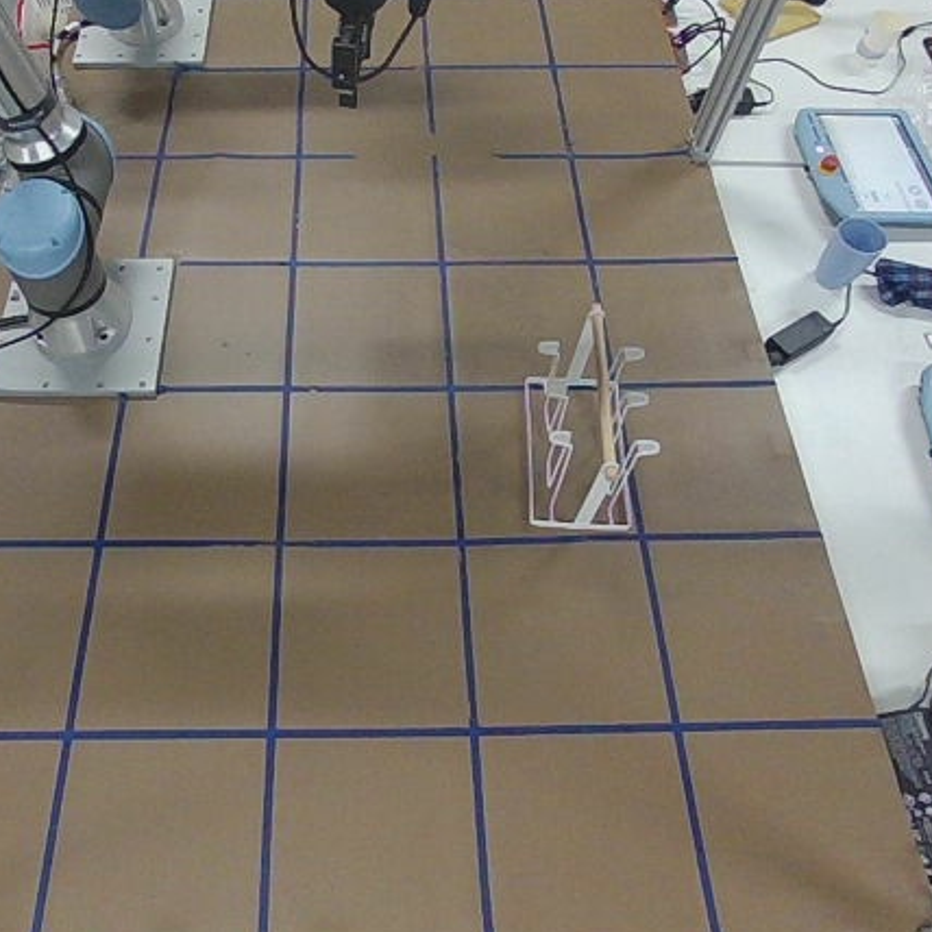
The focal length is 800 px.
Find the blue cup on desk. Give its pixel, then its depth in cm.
(859, 242), 131.2 cm
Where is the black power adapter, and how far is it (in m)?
(815, 327), 1.299 m
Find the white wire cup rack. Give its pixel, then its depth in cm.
(580, 458), 111.8 cm
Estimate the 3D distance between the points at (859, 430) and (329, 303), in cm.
83.3
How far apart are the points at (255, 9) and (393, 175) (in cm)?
55.0
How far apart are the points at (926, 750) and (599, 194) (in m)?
0.919
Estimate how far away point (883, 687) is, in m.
1.037
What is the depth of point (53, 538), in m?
1.065
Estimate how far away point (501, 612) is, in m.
1.010
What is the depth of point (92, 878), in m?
0.871
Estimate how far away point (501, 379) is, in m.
1.184
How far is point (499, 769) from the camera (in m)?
0.923
